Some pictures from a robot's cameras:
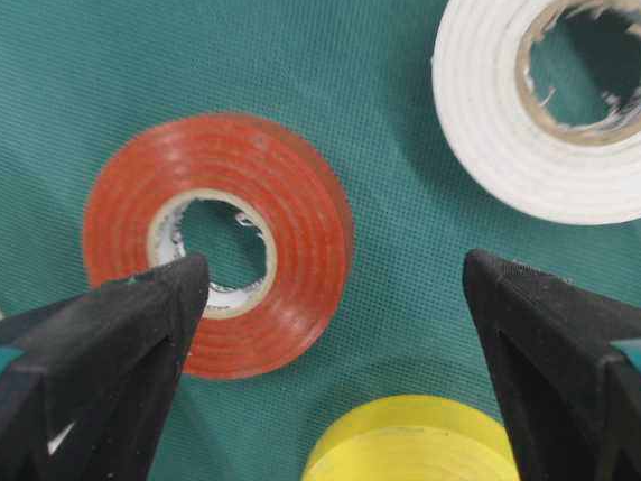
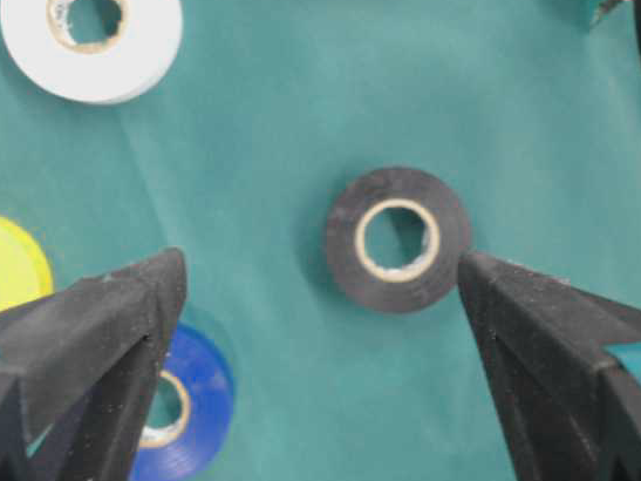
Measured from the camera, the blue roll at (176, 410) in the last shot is 0.353 m away.
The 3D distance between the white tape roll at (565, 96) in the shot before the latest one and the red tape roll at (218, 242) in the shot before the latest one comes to 0.105 m.
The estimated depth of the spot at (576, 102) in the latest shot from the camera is 0.351 m.
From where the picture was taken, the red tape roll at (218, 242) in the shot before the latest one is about 0.212 m away.
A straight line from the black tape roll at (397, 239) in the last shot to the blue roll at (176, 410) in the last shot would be 0.132 m long.
